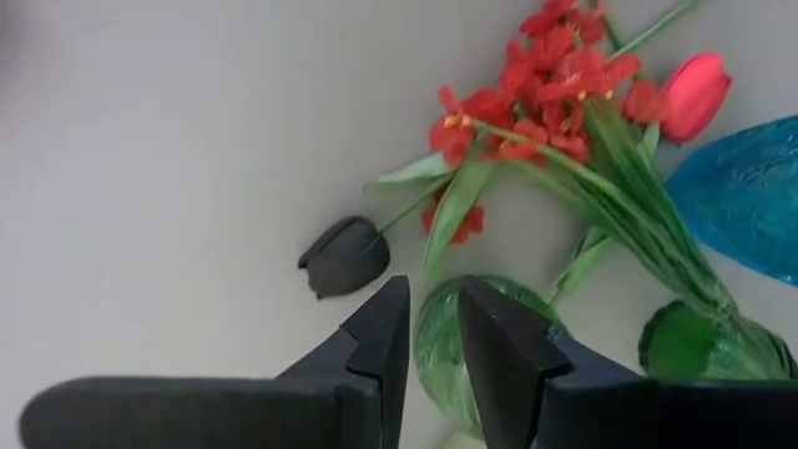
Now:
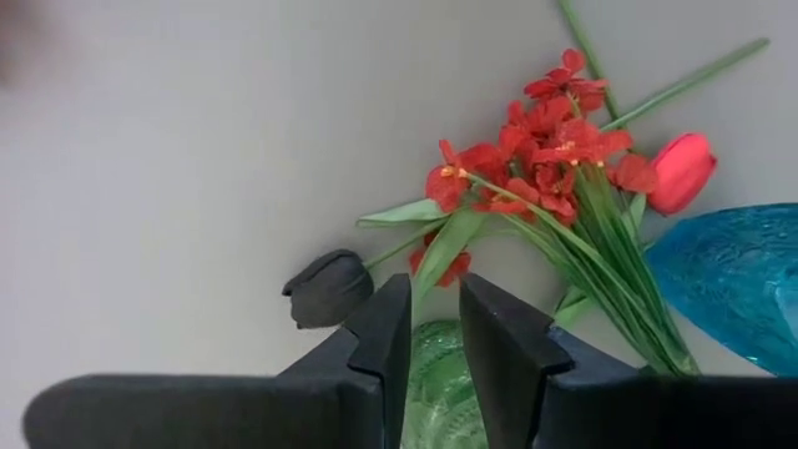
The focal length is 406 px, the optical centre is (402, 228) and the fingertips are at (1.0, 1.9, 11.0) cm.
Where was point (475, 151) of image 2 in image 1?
[477, 98]
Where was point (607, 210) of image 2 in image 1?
[620, 142]
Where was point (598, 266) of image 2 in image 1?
[616, 202]
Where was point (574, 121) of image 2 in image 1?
[576, 52]
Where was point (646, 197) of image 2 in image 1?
[659, 125]
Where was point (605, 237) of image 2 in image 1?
[621, 171]
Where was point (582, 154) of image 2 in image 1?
[589, 86]
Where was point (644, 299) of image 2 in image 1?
[667, 230]
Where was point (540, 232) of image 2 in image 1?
[553, 174]
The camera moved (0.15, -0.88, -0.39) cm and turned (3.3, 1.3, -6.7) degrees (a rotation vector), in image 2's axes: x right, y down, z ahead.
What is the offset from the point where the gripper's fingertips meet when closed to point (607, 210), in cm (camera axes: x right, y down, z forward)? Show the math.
Same point in image 1: (620, 142)
Lens distortion: small
With the camera's turn undone = (620, 142) rotated by (-3.3, -1.3, 6.7) degrees = (613, 192)
Parallax in y = 192 - 210 = -18 px
Pixels from centre = 192 - 228 = -36 px
Depth = (focal length * move down - pixels from centre * move ahead) / parallax = (406 * (-0.88) - (-36) * (-0.39)) / (-18) = (-357.28 - 14.04) / (-18) = -371.32 / (-18) = 20.6 cm
Right of the camera = (x - centre x) * depth / focal length = (607 - 402) * 20.6 / 406 = 10.4 cm
Down from the camera = (y - centre y) * depth / focal length = (210 - 228) * 20.6 / 406 = -0.9 cm
From the fingertips = (right, down, depth) - fingertips = (10.4, -0.9, 20.6) - (1.0, 1.9, 11.0) = (9.4, -2.8, 9.6) cm
If I closed now, would that point be between the fingertips? no
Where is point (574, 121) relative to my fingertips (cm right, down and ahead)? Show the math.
Same point in image 1: (576, 52)
Lens distortion: small
With the camera's turn undone = (576, 52) rotated by (-3.3, -1.3, 6.7) degrees = (579, 101)
Parallax in y = 101 - 121 = -20 px
Pixels from centre = 101 - 228 = -127 px
Depth = (focal length * move down - pixels from centre * move ahead) / parallax = (406 * (-0.88) - (-127) * (-0.39)) / (-20) = (-357.28 - 49.53) / (-20) = -406.81 / (-20) = 20.3 cm
Right of the camera = (x - centre x) * depth / focal length = (574 - 402) * 20.3 / 406 = 8.6 cm
Down from the camera = (y - centre y) * depth / focal length = (121 - 228) * 20.3 / 406 = -5.3 cm
From the fingertips = (right, down, depth) - fingertips = (8.6, -5.3, 20.3) - (1.0, 1.9, 11.0) = (7.6, -7.2, 9.3) cm
If I closed now, would that point be between the fingertips? no
